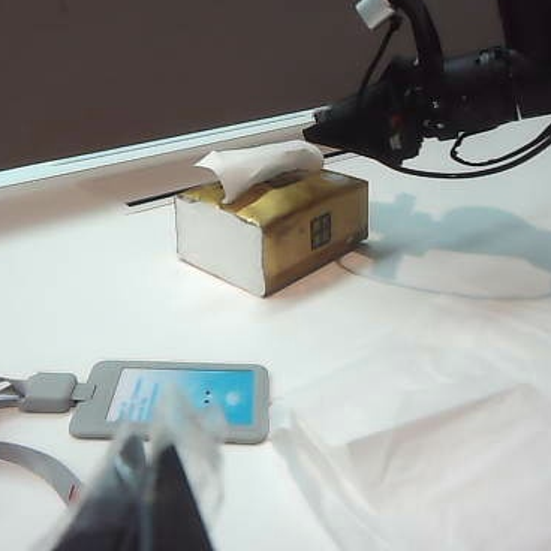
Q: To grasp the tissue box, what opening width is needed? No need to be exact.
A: 9 centimetres.
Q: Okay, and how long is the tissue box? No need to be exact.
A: 17 centimetres.
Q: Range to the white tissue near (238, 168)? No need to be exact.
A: 52 centimetres.
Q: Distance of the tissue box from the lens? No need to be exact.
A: 51 centimetres.
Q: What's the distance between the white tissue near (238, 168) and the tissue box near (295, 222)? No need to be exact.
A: 6 centimetres.
